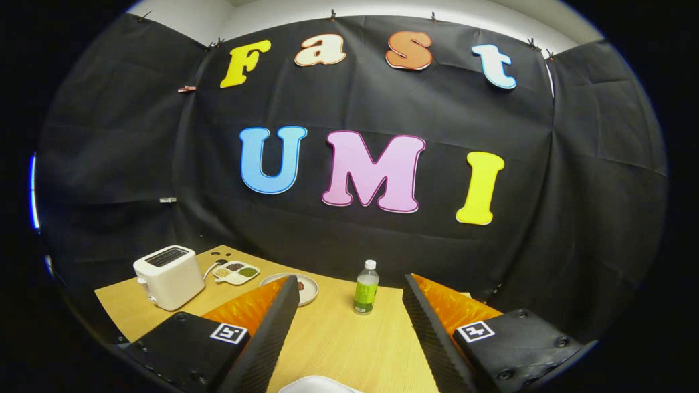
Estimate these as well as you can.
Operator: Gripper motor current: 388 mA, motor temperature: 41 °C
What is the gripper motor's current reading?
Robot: 388 mA
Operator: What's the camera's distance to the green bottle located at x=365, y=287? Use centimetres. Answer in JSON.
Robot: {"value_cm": 57.7}
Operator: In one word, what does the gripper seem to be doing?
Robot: Reaching
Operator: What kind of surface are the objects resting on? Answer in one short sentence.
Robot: They are resting on a light wooden tabletop.
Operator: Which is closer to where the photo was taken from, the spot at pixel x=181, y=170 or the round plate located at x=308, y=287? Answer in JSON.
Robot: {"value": "round plate located at x=308, y=287"}
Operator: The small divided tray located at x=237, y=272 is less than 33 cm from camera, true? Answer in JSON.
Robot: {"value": false}
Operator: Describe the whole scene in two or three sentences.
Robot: An open gripper with orange fingers and square black-and-white markers is over a light wood table. On the table are a white toaster, a tray with colored sections, a plate with something brown on it, a bottle with a green label and part of a white dish. Behind them hangs a black cloth with large colorful letters.
